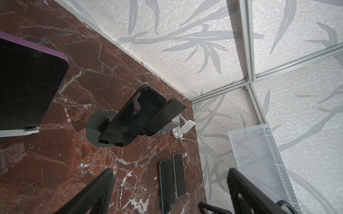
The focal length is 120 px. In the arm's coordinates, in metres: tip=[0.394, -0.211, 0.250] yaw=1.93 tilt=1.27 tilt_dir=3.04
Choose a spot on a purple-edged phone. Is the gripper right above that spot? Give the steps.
Purple-edged phone: pixel (27, 83)
Where the gripper would land: (55, 183)
Error right in the image ≈ -0.094 m
Error up in the image ≈ 0.085 m
Image right, in the arm's axes = (cos(yaw), sin(yaw)) = (cos(1.93), sin(1.93)) = (-0.352, 0.936)
Image up, in the arm's axes = (-sin(yaw), cos(yaw)) = (-0.936, -0.352)
Move = error right × image right + error up × image up = -0.094 × (-0.352, 0.936) + 0.085 × (-0.936, -0.352) = (-0.046, -0.118) m
New position = tip + move = (0.394, -0.211) + (-0.046, -0.118) = (0.348, -0.329) m
Distance to move = √((-0.046)² + (-0.118)²) = 0.127 m
Lined up (within 0.02 m)? 0.127 ≥ 0.02, so no
